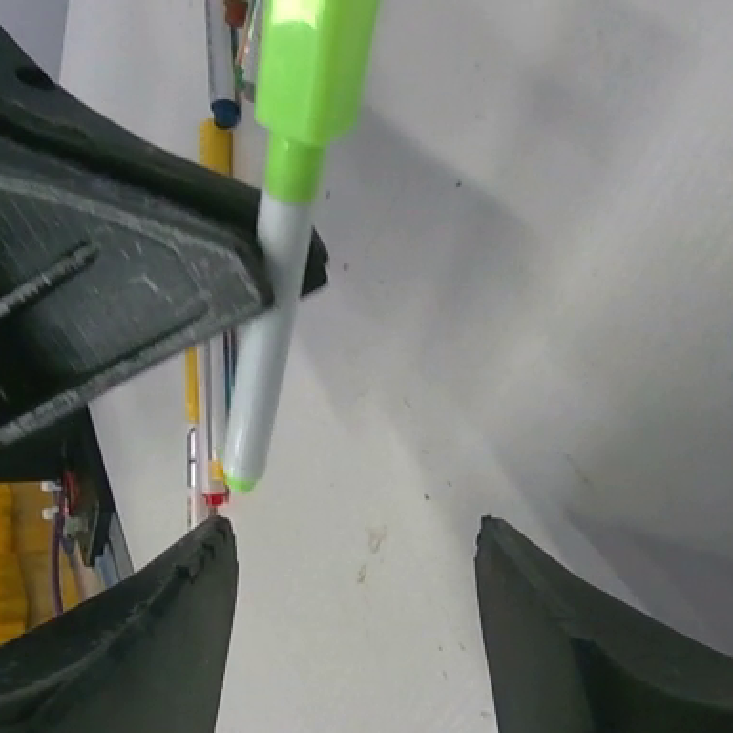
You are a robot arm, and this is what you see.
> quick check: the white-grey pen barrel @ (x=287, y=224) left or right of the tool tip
Confirmed: left.
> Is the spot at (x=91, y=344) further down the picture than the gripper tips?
No.
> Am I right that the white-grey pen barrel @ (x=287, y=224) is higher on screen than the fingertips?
Yes.
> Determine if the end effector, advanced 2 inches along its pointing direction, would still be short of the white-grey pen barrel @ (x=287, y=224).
No.
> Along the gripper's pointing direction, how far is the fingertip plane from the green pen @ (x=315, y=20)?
Still 1.0 inches.
